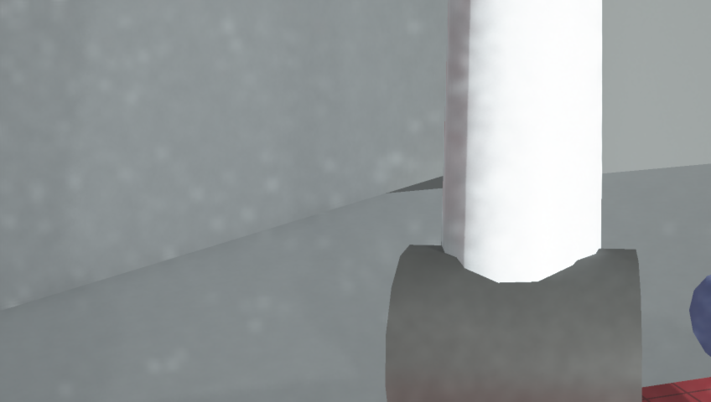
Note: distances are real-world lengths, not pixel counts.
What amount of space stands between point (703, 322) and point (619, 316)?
0.26 metres

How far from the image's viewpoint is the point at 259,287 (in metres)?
3.17

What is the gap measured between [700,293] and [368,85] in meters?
4.26

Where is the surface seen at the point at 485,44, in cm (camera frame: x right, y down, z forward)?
(4.9, -5.9, 31.1)

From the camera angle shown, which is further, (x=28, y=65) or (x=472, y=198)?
(x=28, y=65)

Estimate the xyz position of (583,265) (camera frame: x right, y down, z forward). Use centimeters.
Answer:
(8.1, 2.3, 29.6)

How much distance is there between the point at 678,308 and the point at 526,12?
2635 mm

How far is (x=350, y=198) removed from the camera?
465.3cm

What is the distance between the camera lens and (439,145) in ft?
17.56

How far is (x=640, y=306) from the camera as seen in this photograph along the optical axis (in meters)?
0.28

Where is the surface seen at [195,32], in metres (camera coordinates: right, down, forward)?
(-0.706, -0.747, 3.676)

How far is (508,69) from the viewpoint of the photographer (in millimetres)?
305

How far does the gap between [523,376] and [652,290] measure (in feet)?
9.25

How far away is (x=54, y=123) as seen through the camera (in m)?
3.16

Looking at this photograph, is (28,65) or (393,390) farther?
(28,65)

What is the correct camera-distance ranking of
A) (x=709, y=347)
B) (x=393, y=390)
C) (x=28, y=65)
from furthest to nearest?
(x=28, y=65)
(x=709, y=347)
(x=393, y=390)

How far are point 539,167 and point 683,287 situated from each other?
9.370 ft

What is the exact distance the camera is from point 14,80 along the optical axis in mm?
3023

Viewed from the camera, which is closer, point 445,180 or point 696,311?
point 445,180

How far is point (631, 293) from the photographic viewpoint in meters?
0.28

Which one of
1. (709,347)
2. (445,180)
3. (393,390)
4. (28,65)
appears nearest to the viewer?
(393,390)

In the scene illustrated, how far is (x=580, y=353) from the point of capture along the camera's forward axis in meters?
0.28

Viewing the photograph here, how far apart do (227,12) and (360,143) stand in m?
1.19
